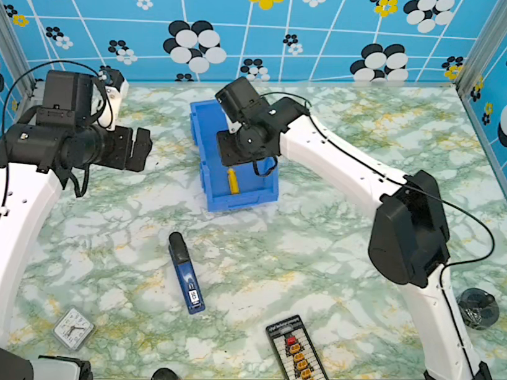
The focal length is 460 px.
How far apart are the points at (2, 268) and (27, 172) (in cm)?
10.3
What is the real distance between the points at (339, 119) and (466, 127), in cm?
31.4
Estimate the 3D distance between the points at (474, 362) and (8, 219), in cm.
64.6
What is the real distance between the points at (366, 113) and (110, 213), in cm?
67.6
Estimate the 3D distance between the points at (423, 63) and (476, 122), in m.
0.21
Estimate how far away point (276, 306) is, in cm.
86.5
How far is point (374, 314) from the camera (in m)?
0.85
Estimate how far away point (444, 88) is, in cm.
122.8
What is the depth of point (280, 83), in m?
1.27
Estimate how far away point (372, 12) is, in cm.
109.6
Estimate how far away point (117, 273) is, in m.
0.91
